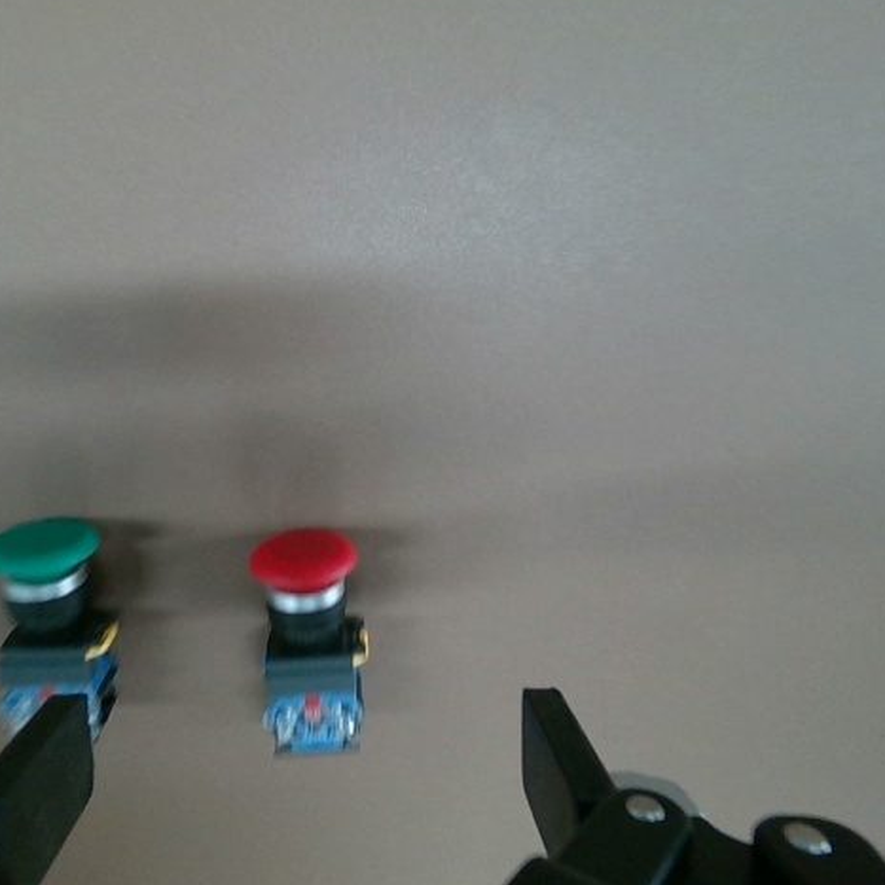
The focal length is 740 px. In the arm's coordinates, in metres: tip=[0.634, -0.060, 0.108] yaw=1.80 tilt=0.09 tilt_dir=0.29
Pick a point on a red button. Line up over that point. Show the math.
Red button: pixel (306, 633)
Spot straight below the gripper: (321, 535)
Gap right in the picture ≈ -0.006 m
Gap up in the picture ≈ -0.031 m
Picture right, in the arm's axes = (cos(yaw), sin(yaw)) = (cos(1.80), sin(1.80)) = (-0.227, 0.974)
Picture up, in the arm's axes = (-sin(yaw), cos(yaw)) = (-0.974, -0.227)
Move = gap right × picture right + gap up × picture up = -0.006 × (-0.227, 0.974) + (-0.031) × (-0.974, -0.227) = (0.032, 0.001) m
Target = tip + move = (0.634, -0.060) + (0.032, 0.001) = (0.666, -0.059) m
Distance to move = √(0.032² + 0.001²) = 0.032 m
Lined up to begin with (within 0.02 m)? 0.032 ≥ 0.02, so no
